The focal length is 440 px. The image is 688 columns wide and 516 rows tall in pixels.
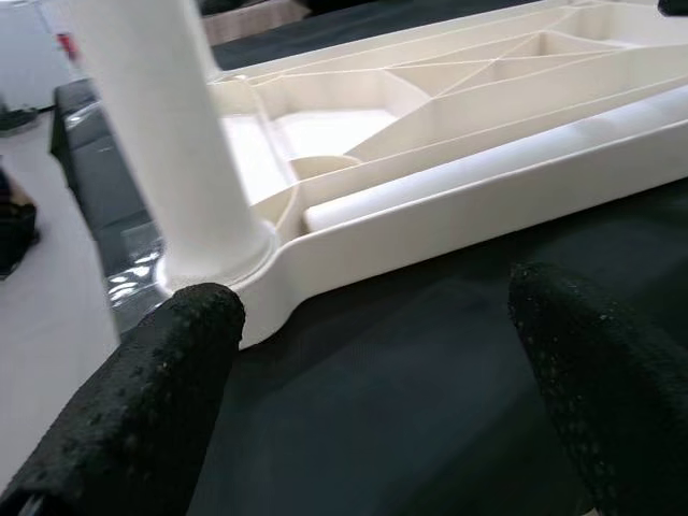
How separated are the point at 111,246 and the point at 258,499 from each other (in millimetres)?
207

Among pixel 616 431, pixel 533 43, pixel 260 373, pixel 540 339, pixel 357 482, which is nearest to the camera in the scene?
pixel 616 431

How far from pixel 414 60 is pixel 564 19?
0.159m

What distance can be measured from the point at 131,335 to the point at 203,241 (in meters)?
0.090

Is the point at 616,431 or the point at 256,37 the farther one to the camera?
the point at 256,37

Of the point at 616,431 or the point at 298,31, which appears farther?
the point at 298,31

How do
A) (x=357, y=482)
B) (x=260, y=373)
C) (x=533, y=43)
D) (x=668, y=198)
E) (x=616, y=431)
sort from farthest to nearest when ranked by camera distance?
(x=533, y=43)
(x=668, y=198)
(x=260, y=373)
(x=357, y=482)
(x=616, y=431)

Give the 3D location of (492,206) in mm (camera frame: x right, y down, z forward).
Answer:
(66, -23, 200)

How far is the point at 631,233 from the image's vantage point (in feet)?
0.680

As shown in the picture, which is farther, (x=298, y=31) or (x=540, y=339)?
(x=298, y=31)

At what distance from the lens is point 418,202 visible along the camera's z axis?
185mm

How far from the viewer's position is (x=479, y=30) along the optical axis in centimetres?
45.7

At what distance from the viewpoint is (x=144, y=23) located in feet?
0.398

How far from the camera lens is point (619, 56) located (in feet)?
1.016

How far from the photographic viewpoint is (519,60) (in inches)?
13.36

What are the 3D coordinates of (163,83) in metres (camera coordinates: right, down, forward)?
(-0.055, -0.052, 0.130)

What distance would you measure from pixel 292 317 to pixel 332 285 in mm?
23

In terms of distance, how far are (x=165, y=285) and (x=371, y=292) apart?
3.51 inches

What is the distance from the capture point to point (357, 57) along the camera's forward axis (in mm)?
435

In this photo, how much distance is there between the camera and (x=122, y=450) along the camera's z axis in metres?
0.056

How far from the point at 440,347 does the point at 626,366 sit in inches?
4.34

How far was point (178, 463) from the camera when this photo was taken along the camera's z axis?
0.223ft

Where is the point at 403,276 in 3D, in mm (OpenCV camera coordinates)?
(26, 9, 209)
